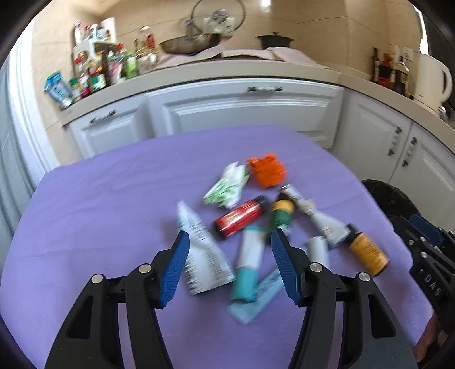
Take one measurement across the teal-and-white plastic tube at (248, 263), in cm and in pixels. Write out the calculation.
True span ≈ 2.1 cm
Edges: (237, 261), (260, 265)
Span in the image = √((260 - 237)² + (265 - 261)²) = 23 px
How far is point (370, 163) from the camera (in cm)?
54.5
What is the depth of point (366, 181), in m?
0.356
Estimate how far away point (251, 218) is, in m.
0.187
